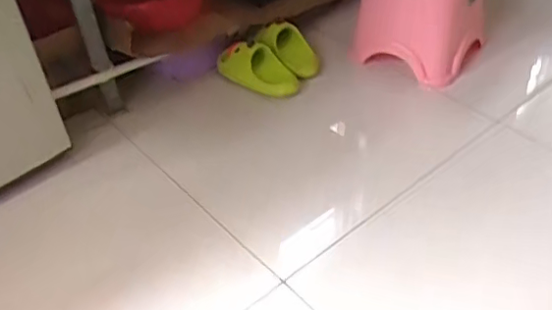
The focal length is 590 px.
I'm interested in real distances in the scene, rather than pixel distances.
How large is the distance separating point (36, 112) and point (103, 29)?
0.213 meters

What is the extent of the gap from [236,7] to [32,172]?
0.514m

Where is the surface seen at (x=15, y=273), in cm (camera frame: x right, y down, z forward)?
(-42.8, 19.4, 96.8)

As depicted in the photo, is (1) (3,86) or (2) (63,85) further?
(2) (63,85)

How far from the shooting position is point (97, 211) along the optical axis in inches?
39.47

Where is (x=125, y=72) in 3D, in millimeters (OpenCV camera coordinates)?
(-308, -169, 1204)

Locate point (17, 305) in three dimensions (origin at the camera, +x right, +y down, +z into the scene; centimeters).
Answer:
(-41.7, 24.3, 95.2)

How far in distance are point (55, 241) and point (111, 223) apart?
9.7cm

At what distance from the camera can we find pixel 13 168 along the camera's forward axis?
109.9cm

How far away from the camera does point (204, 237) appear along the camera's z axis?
0.983 metres

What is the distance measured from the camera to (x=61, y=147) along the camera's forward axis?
3.677ft

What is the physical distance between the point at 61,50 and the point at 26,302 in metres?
0.502

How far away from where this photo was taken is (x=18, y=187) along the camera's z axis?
3.660 ft

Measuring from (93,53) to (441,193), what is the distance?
28.29 inches

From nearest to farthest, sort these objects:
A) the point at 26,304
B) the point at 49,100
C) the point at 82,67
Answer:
the point at 26,304 → the point at 49,100 → the point at 82,67

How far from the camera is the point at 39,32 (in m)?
1.162

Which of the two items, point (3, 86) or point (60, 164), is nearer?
point (3, 86)

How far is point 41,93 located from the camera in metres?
1.052

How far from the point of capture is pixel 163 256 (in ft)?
3.222

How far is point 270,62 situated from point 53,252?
589 mm

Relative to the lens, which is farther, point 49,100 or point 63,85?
point 63,85

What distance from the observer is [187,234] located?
98.3 centimetres

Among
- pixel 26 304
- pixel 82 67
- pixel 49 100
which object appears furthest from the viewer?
pixel 82 67
